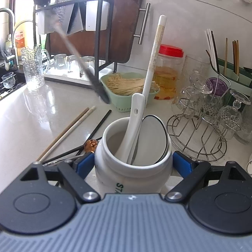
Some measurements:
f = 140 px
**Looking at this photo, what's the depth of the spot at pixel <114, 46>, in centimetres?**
About 42.5 centimetres from the camera.

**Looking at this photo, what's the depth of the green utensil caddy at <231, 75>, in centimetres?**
About 33.2 centimetres from the camera.

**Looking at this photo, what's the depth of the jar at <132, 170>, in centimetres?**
About 10.6 centimetres from the camera.

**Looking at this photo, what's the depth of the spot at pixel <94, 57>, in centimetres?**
About 45.2 centimetres from the camera.

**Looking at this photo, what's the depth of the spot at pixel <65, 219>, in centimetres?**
About 4.1 centimetres from the camera.

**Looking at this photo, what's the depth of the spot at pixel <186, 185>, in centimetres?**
About 6.4 centimetres from the camera.

